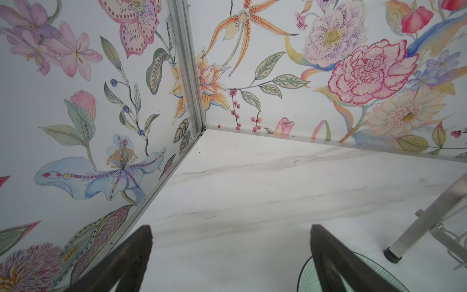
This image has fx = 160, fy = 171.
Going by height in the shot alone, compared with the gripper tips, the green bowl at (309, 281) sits lower.
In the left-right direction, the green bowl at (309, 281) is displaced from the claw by 0.09 m to the right.
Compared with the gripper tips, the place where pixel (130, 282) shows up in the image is lower.
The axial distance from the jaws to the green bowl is 0.03 m.
